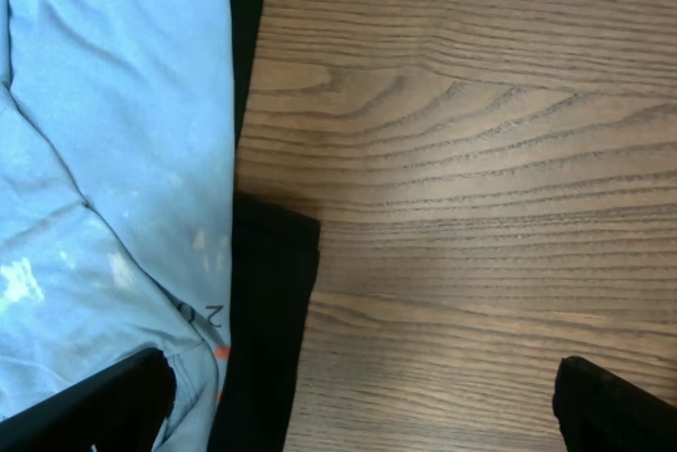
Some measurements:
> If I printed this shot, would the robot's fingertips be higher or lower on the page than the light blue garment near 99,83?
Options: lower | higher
lower
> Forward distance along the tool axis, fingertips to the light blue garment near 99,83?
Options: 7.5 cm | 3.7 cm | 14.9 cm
14.9 cm
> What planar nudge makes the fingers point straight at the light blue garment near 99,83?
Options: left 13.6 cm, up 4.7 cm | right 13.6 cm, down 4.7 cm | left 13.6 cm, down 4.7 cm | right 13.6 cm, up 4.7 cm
left 13.6 cm, up 4.7 cm
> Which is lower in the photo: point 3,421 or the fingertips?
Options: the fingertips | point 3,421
point 3,421
